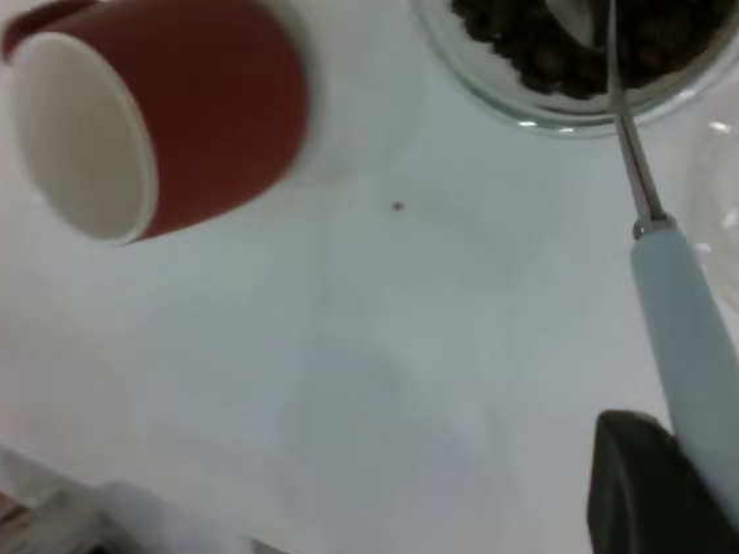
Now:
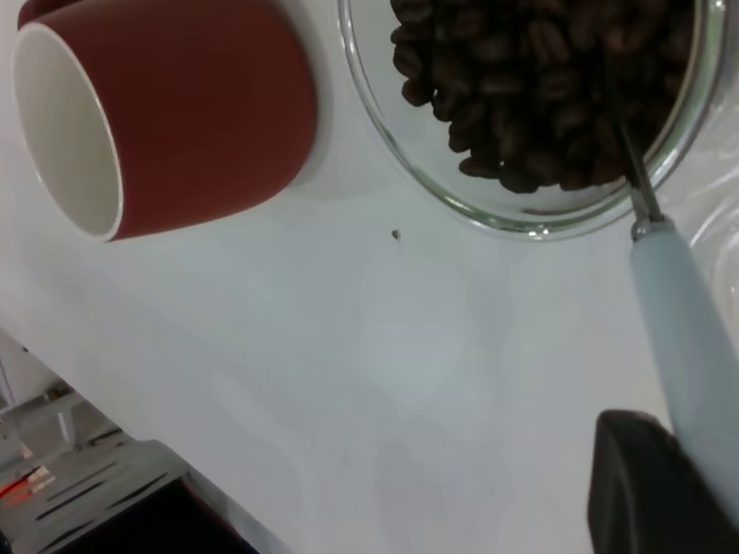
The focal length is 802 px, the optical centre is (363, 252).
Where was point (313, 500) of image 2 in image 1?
[315, 496]
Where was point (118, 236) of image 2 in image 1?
[141, 235]
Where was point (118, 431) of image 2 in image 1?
[22, 511]
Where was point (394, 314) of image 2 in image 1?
[399, 286]
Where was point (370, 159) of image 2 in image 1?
[368, 140]
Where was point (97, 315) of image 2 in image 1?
[42, 360]
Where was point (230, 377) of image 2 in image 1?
[212, 391]
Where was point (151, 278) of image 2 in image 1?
[113, 306]
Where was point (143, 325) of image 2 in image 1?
[103, 359]
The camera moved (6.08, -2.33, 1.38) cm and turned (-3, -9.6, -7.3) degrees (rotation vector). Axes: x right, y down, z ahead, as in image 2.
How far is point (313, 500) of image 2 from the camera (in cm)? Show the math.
Same point in image 1: (315, 496)
Lens distortion: small
With the camera's turn undone = (315, 496) rotated by (3, 9.6, 7.3) degrees = (421, 452)
Disparity in x = 421 - 313 = 108 px
Pixels from centre = 421 - 363 = 58 px
Depth = (focal length * move right - pixels from centre * move ahead) / disparity = (802 * 6.08 - 58 * 1.38) / 108 = (4876.16 - 80.04) / 108 = 4796.12 / 108 = 44.4 cm
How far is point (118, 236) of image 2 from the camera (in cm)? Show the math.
Same point in image 1: (141, 235)
Lens distortion: small
With the camera's turn undone = (141, 235) rotated by (3, 9.6, 7.3) degrees = (286, 175)
Disparity in x = 286 - 118 = 168 px
Pixels from centre = 286 - 363 = -77 px
Depth = (focal length * move right - pixels from centre * move ahead) / disparity = (802 * 6.08 - (-77) * 1.38) / 168 = (4876.16 - (-106.26)) / 168 = 4982.42 / 168 = 29.7 cm
